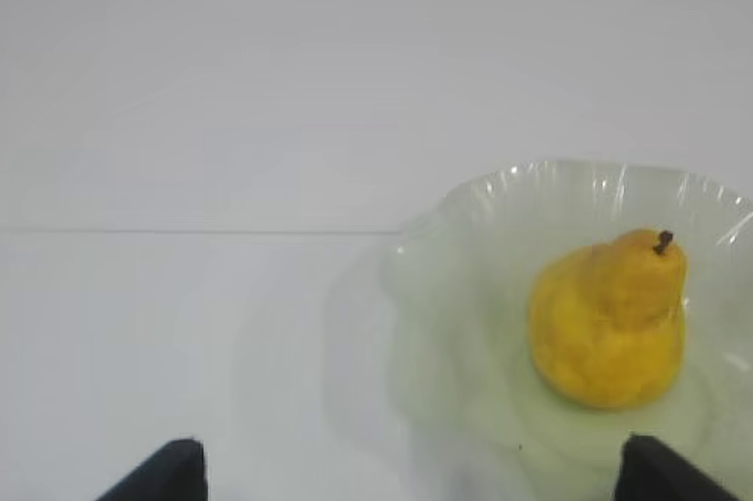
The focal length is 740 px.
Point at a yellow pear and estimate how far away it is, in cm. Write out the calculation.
Pixel: (611, 321)
Edges: (608, 243), (608, 410)
Size in the image = 410 - 243 = 167 px
Actual size ≈ 7.3 cm
Depth = focal length * actual size / size in the image = 740 * 7.3 / 167 = 32.3 cm
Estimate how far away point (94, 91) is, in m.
0.496
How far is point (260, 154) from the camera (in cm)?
45.6
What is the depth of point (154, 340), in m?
0.353
